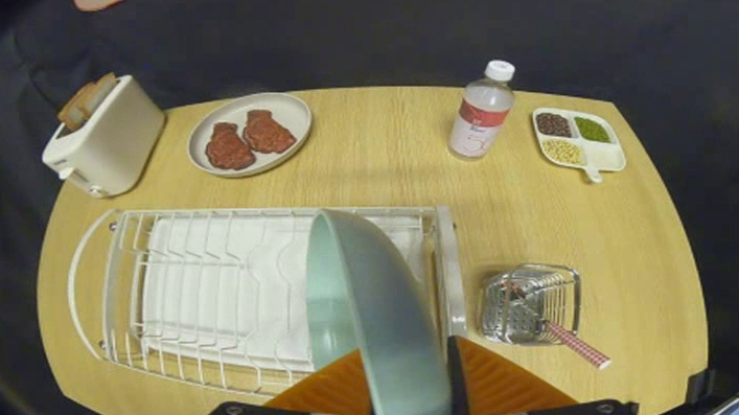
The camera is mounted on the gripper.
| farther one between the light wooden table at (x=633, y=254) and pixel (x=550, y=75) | pixel (x=550, y=75) |
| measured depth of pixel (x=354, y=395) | 0.094m |
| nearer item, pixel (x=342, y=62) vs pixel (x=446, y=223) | pixel (x=446, y=223) |
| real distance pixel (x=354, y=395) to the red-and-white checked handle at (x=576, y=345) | 0.248m |
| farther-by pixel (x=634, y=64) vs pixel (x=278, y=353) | 0.120m |
